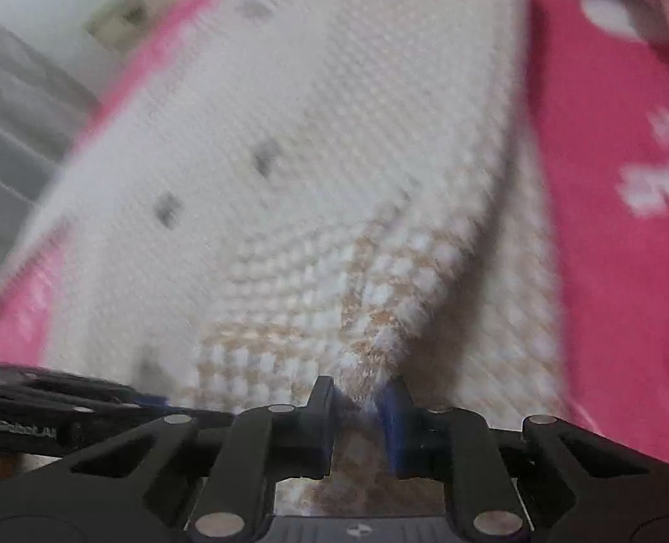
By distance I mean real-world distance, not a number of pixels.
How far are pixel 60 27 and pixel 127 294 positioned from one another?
60.72 inches

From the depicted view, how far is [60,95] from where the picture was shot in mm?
1378

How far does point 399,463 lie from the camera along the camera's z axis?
0.291 feet

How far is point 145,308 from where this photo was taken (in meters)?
0.353

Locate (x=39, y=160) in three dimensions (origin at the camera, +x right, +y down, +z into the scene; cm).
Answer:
(-95.5, -35.5, 131.0)

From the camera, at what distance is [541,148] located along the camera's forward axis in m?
0.243

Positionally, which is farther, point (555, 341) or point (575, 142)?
point (575, 142)

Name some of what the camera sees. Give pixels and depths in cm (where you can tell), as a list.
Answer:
- cardigan (332, 123)
- bright pink sheet (619, 251): 19.5 cm

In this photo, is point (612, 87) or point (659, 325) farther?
point (612, 87)

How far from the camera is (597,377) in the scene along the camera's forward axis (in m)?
0.178

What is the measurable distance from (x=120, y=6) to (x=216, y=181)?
4.101ft

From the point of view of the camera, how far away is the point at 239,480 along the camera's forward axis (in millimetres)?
67

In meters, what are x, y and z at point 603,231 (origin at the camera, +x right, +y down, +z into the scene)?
(0.128, -0.019, 0.203)

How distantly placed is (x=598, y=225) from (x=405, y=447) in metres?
0.173

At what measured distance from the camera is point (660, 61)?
0.717 ft

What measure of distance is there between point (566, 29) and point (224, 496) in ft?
1.091

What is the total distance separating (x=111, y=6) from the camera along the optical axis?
3.974 ft

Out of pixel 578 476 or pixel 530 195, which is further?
pixel 530 195
